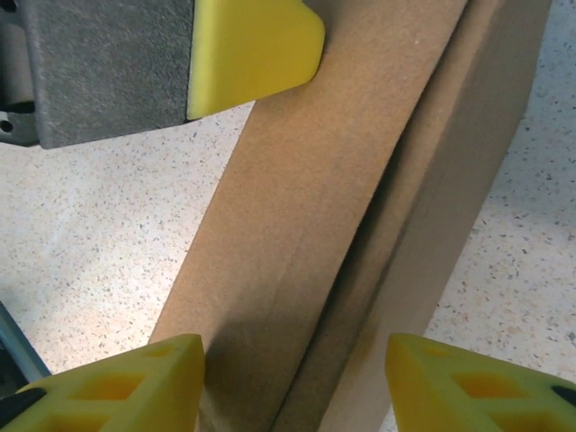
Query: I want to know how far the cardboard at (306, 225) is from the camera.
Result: 9.0 centimetres or so.
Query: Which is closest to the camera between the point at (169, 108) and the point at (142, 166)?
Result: The point at (169, 108) is in front.
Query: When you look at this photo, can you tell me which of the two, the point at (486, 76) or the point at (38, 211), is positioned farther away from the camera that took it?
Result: The point at (38, 211) is deeper.
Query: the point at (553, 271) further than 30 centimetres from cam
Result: no
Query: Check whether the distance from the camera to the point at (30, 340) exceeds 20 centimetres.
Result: yes
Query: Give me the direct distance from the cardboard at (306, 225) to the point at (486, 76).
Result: It comes to 6.4 centimetres.
